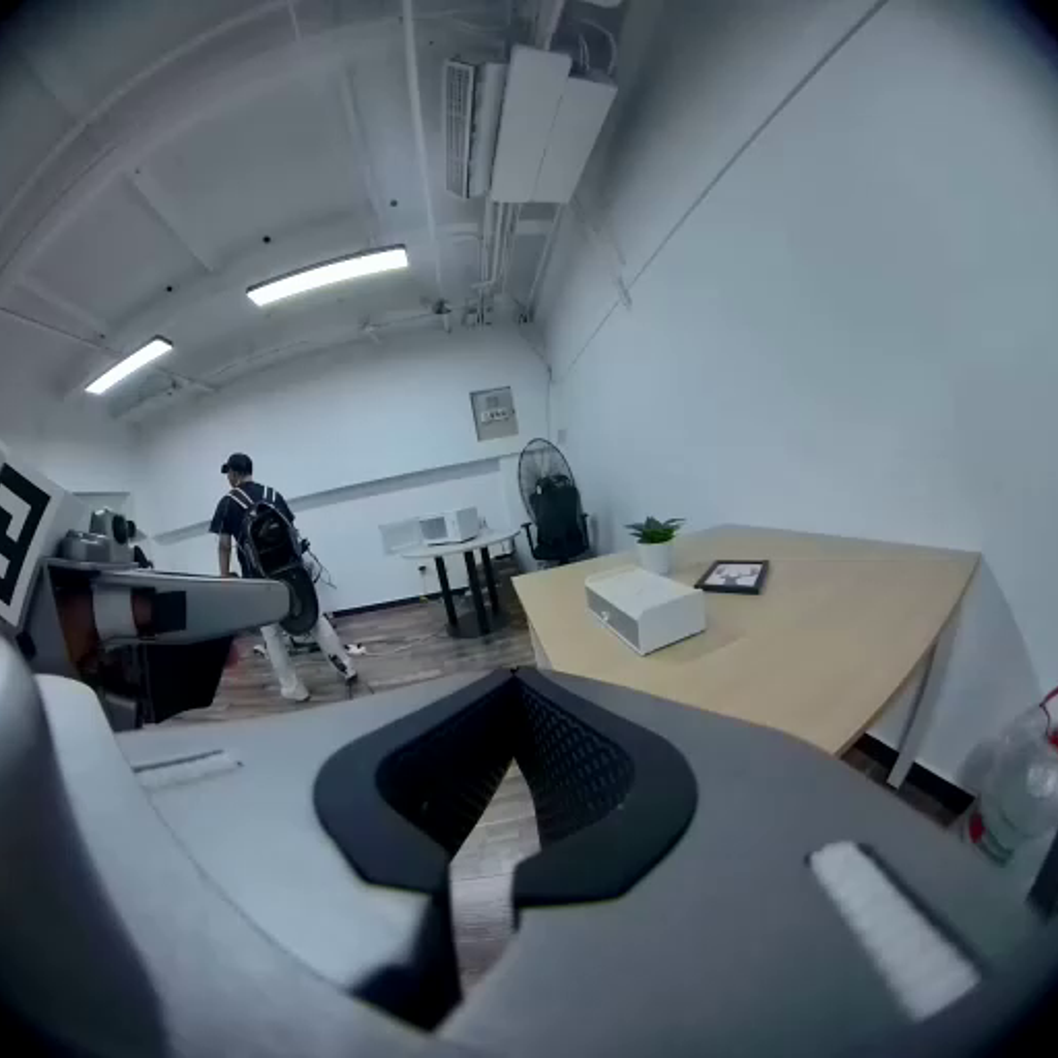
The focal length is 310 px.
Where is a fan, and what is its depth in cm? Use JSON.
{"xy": [548, 490], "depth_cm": 272.0}
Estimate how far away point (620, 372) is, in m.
1.918
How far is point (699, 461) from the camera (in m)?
1.401
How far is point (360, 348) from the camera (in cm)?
311.2
